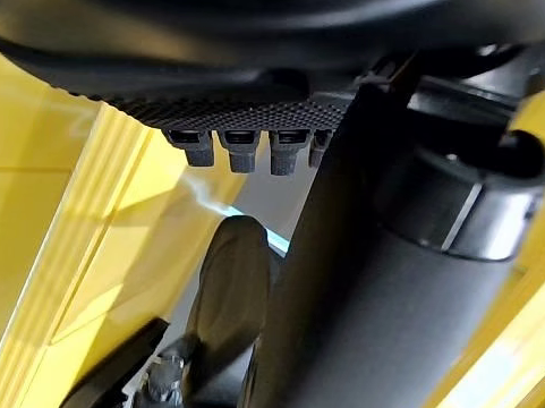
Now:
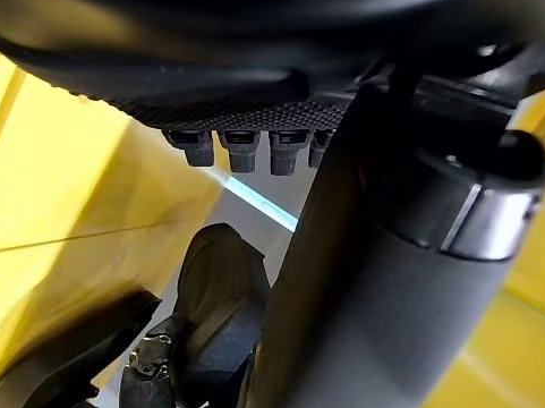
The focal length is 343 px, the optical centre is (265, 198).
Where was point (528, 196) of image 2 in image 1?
on the gripper
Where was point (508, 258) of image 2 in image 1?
on the gripper
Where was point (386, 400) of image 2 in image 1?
on the gripper
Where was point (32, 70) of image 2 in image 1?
on the gripper
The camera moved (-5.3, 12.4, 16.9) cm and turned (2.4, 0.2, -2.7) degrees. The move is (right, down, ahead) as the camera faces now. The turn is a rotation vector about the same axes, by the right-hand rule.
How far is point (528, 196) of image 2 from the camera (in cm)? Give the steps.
In image 1: it moves with the camera, so can't triangulate
Estimated depth ≈ 5.0 cm
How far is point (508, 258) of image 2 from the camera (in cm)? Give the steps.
In image 1: it moves with the camera, so can't triangulate
Estimated depth ≈ 5.5 cm
